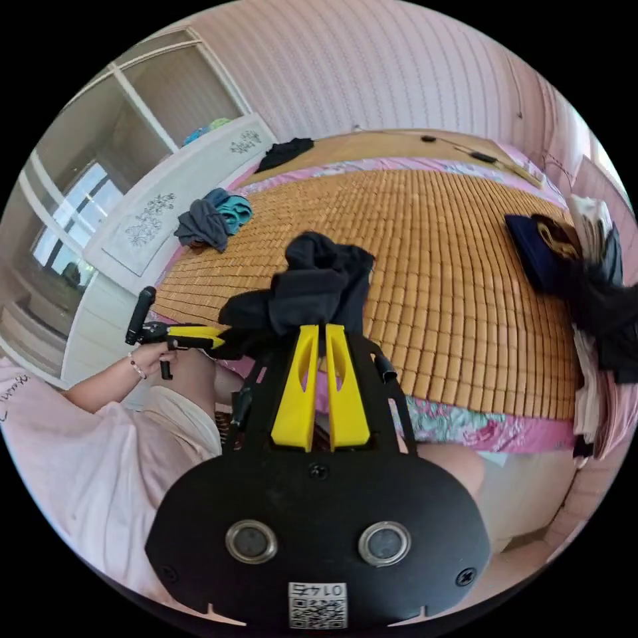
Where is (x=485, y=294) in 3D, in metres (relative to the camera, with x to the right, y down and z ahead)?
(0.328, -0.063, 0.281)

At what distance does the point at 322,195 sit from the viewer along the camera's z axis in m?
0.62

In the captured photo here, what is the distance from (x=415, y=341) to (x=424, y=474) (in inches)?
11.41

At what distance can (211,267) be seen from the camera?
2.103 feet

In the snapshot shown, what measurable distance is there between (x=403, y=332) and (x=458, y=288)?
154mm

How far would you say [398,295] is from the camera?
343 mm

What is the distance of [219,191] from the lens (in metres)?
0.67

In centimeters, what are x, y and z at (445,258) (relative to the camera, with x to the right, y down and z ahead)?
(27.6, -14.7, 34.1)

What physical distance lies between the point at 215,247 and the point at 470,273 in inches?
34.81

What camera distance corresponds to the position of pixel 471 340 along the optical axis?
10.29 inches

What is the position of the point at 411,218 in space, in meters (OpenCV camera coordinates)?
(0.248, -0.292, 0.427)

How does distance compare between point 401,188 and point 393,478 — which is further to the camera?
point 401,188

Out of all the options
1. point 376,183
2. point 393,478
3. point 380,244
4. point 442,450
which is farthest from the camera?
point 376,183

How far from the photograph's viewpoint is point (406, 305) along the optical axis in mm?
330

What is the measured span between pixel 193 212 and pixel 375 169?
2.646 feet

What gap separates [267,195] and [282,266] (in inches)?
23.98

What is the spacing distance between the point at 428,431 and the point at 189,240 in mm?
1039

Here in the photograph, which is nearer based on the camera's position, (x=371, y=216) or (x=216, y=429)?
(x=216, y=429)

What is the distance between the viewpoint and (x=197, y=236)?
656 mm

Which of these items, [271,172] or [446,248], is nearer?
[446,248]

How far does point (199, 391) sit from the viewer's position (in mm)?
399

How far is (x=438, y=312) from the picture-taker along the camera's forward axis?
304 mm

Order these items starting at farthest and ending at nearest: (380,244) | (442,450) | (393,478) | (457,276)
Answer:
(380,244)
(457,276)
(442,450)
(393,478)
